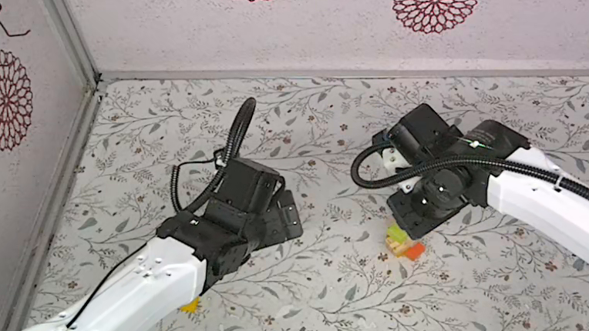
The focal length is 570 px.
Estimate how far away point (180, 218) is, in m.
0.62
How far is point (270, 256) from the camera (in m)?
0.97
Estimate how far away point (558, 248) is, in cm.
97.9
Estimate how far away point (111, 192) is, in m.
1.06
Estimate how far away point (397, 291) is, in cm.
93.2
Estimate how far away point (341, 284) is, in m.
0.94
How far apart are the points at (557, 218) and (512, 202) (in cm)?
4.6
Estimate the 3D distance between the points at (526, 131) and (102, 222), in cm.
82.0
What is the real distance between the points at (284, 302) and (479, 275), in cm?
32.2
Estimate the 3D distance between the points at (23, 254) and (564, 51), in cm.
115.2
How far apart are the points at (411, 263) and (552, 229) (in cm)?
43.8
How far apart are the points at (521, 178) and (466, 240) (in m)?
0.47
